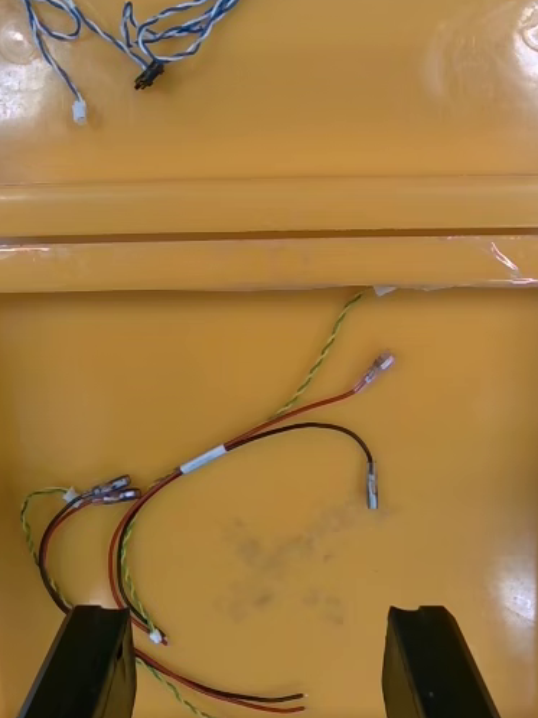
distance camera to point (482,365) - 251 millimeters
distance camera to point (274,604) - 281 millimeters
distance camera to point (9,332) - 249 millimeters
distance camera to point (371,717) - 297 millimeters
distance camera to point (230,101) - 224 millimeters
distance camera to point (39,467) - 264 millimeters
